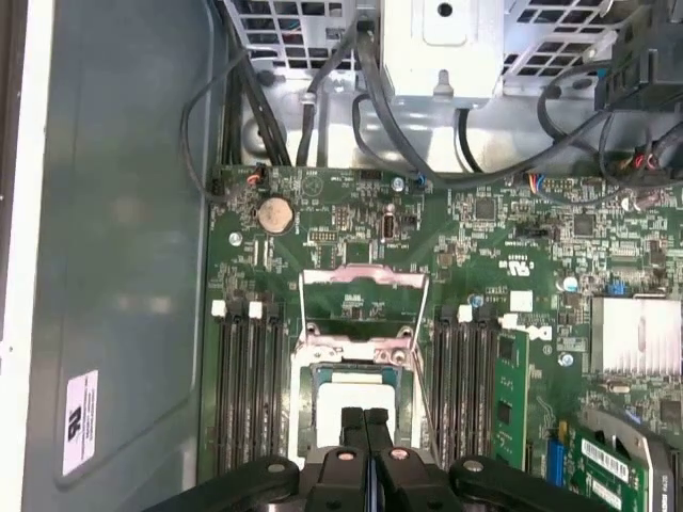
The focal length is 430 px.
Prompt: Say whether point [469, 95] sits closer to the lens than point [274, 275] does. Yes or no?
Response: yes

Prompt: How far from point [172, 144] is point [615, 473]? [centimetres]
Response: 25.4 centimetres

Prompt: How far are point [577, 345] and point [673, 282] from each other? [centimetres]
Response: 6.7 centimetres

